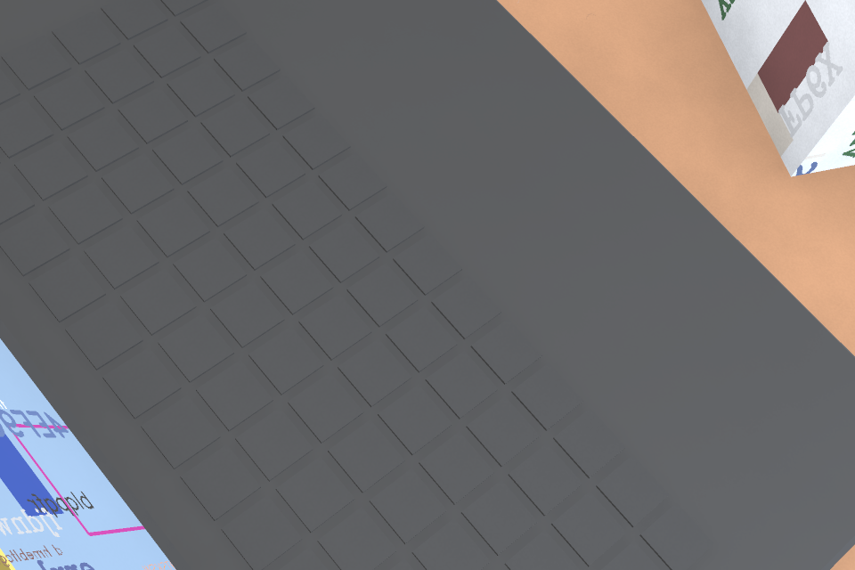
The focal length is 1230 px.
Question: Which is closer to the camera if you compare the spot at <727, 213> and the spot at <414, 519>?
Answer: the spot at <414, 519>

Question: What's the distance from my viewpoint to the spot at <458, 342>?
Answer: around 15.0 inches

Question: I'd like the distance from the camera to the spot at <72, 381>.
Answer: around 13.9 inches

Question: How far away from the viewer does the spot at <362, 134> sit?
Answer: around 16.3 inches

Question: How far is the spot at <362, 134> away from the spot at <72, 381>?
Answer: around 5.0 inches

Question: Find the distance between the spot at <414, 519> and the spot at <727, 213>.
Answer: around 6.7 inches

Question: Straight-line distance, the spot at <500, 487> to the spot at <458, 342>?
Answer: around 1.9 inches

